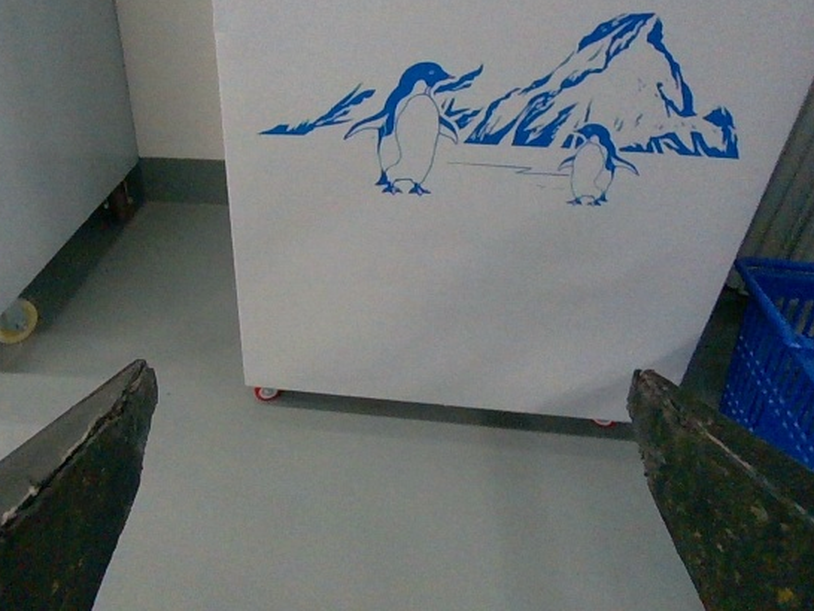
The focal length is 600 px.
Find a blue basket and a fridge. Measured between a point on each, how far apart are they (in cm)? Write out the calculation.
Blue basket: pixel (771, 383), depth ≈ 64.0 cm
Fridge: pixel (509, 112), depth ≈ 51.1 cm
Difference across the image ≈ 41.6 cm
Depth difference = 64.0 − 51.1 = 12.9 cm
Straight-line distance = √(difference across the image² + depth difference²) = √(41.6² + 12.9²) = 43.6 cm
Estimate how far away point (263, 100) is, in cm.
53.7
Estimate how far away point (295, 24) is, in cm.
49.9
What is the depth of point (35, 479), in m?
0.069
